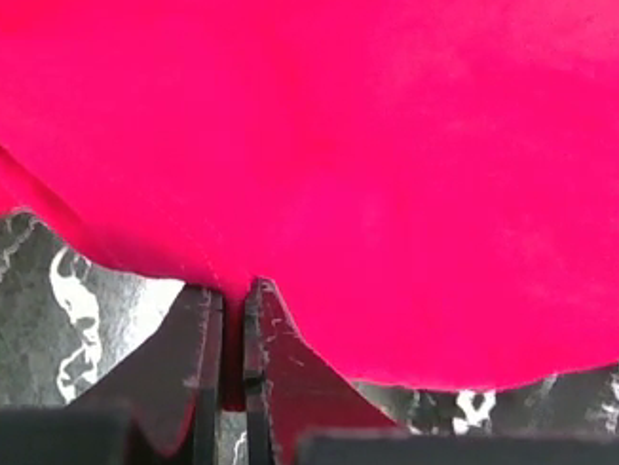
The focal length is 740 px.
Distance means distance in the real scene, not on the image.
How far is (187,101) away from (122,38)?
3.7 centimetres

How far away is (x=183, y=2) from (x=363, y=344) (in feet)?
0.58

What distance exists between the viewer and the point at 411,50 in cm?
36.1

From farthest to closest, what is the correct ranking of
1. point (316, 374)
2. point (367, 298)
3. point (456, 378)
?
point (456, 378)
point (367, 298)
point (316, 374)

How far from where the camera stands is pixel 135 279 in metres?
0.34

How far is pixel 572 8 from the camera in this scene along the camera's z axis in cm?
38.6

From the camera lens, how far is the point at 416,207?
364mm

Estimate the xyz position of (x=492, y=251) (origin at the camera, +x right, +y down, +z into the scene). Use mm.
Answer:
(90, 9, 378)

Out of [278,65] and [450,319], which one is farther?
[450,319]

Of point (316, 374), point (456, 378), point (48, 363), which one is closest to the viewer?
point (316, 374)

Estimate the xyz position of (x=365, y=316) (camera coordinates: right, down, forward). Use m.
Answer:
(0.026, 0.039, 0.357)

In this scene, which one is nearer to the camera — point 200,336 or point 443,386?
point 200,336

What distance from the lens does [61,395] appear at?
0.08 metres

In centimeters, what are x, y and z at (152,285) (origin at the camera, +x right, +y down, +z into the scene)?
(-7.4, 2.5, 34.6)

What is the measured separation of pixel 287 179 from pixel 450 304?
0.10 meters

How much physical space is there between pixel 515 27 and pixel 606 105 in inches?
2.53

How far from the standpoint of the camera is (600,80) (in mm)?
392

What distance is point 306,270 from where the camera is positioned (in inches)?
13.49

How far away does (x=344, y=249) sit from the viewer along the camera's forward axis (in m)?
0.35

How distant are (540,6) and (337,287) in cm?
17.8

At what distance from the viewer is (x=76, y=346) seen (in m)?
0.34

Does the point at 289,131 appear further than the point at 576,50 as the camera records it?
No

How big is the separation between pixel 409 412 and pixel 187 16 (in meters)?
0.27
